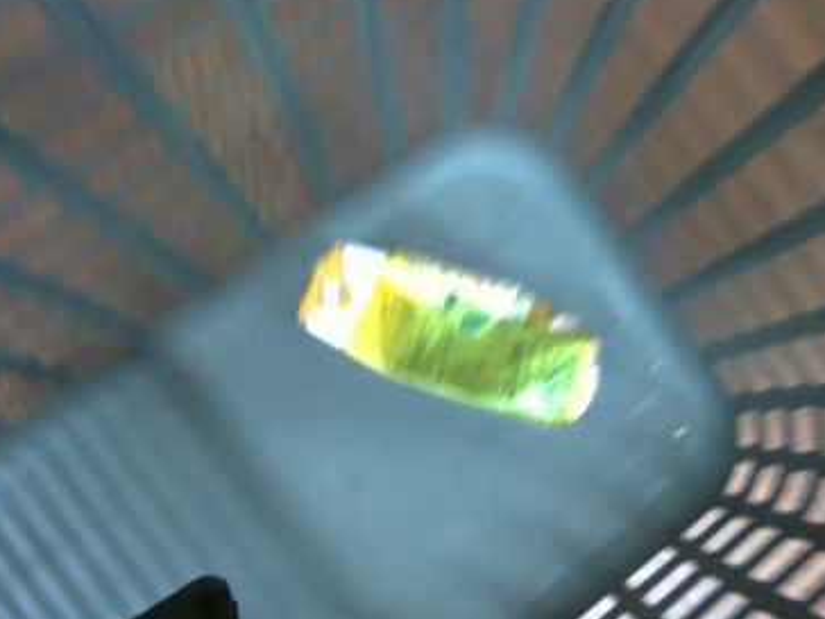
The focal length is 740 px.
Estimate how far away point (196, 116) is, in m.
0.222
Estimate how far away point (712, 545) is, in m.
0.328
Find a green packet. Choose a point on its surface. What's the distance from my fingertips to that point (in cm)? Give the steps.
Where the fingertips would meet: at (512, 618), depth ≈ 9.5 cm
Green packet: at (449, 329), depth ≈ 37.6 cm
Forward = object depth - fingertip depth = 37.6 - 9.5 = 28.1 cm
Right of the fingertips ≈ -3.5 cm
Down from the fingertips ≈ -4.8 cm
Total distance = sqrt(forward^2 + right^2 + down^2) = sqrt(28.1^2 + (-3.5)^2 + (-4.8)^2) = 28.7 cm
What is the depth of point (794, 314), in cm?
28.5
